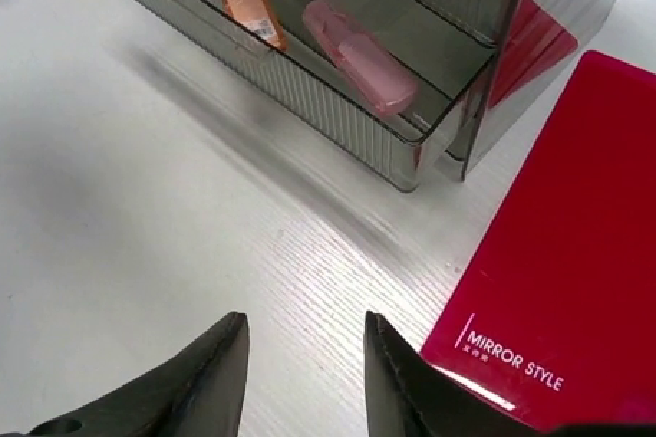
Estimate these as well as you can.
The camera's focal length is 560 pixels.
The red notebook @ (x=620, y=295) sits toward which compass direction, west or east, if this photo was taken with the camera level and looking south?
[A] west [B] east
[A]
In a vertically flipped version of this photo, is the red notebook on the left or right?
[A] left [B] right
[B]
